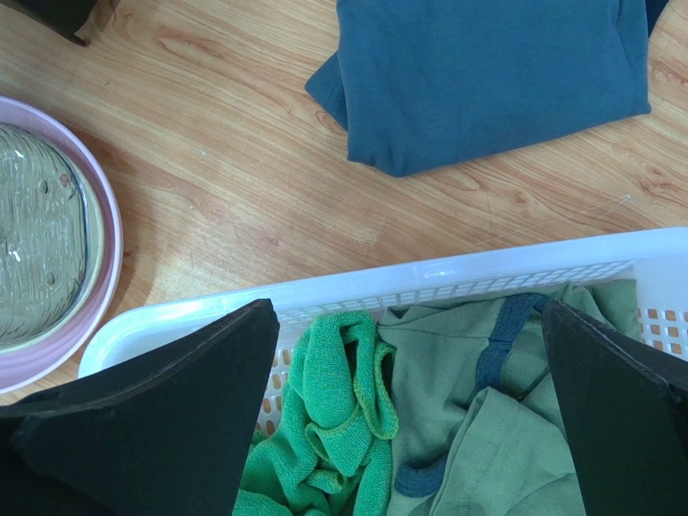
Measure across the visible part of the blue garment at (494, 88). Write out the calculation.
Actual size: about 23.9 cm
Opposite edges: (307, 88), (646, 88)
Apparent size = 646 - 307 = 339 px
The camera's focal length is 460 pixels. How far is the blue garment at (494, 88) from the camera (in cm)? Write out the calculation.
Depth = focal length * actual size / apparent size = 460 * 23.9 / 339 = 32.4 cm
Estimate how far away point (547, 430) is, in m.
0.276
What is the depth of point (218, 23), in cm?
33.3
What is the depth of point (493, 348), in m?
0.278
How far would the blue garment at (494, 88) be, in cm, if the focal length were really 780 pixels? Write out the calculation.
Depth = focal length * actual size / apparent size = 780 * 23.9 / 339 = 55.0 cm
